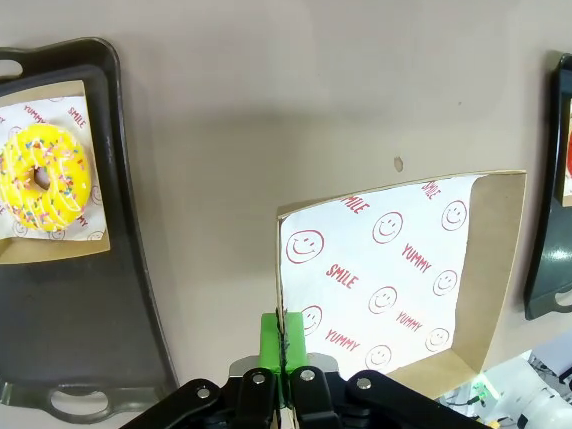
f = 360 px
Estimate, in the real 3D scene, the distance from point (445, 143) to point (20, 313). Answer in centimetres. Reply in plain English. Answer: About 50.7 cm, straight-line.
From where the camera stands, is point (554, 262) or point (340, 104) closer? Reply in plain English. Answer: point (340, 104)
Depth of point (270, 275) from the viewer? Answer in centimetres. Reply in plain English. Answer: About 36.7 cm from the camera.
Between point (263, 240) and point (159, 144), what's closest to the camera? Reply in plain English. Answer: Pretty sure it's point (159, 144).
